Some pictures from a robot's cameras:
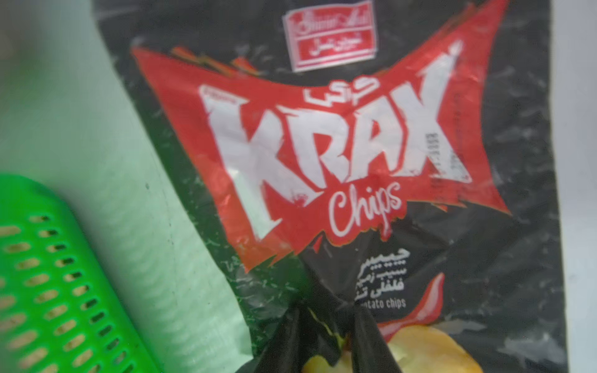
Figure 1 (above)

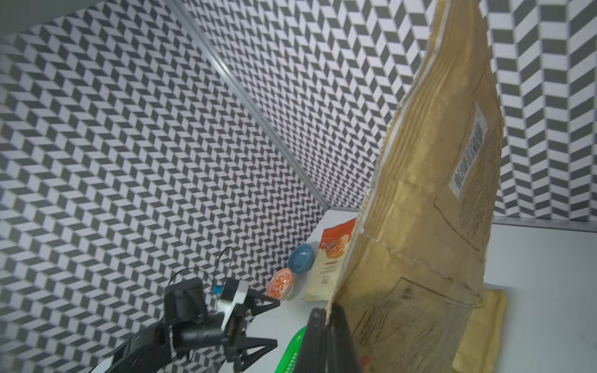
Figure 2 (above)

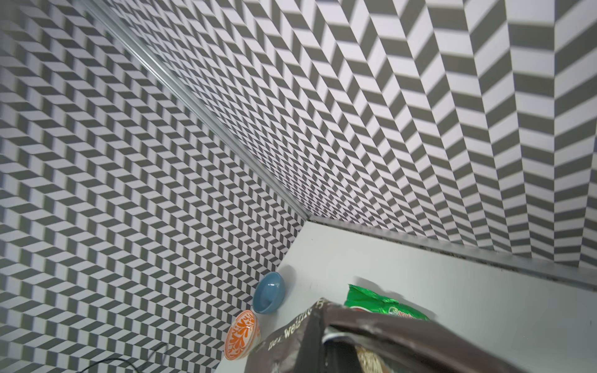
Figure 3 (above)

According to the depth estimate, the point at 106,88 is 48.9 cm from the camera.
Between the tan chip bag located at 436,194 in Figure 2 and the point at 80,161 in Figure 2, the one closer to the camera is the tan chip bag located at 436,194 in Figure 2.
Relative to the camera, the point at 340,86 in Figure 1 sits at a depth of 8.2 cm.
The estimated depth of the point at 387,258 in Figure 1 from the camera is 9.8 cm.
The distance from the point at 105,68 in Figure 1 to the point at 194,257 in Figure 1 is 9.9 cm.
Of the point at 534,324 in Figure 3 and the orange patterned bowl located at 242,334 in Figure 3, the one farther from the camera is the orange patterned bowl located at 242,334 in Figure 3.
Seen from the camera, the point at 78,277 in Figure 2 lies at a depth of 54.3 cm.
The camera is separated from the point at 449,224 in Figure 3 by 35.9 cm.
